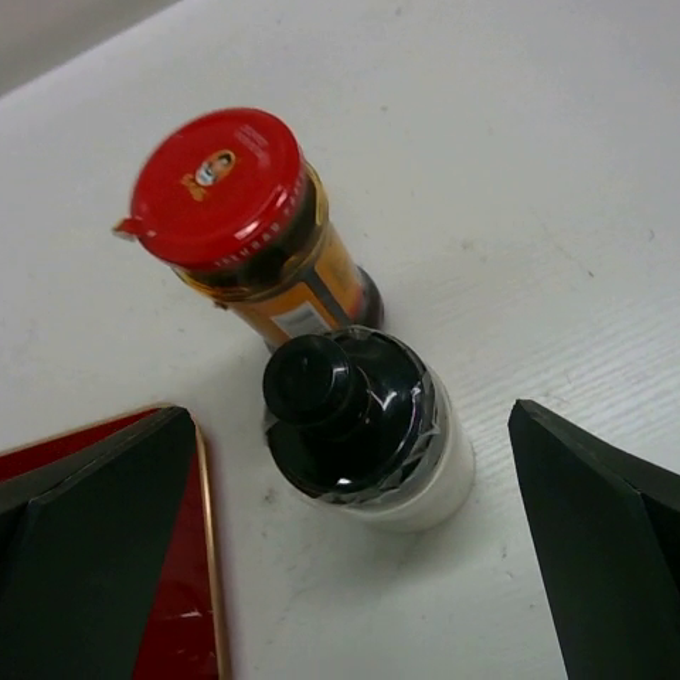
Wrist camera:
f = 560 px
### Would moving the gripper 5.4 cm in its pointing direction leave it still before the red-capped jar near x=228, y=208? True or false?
true

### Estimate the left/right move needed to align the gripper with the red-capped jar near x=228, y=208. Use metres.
Just about 0.041 m left.

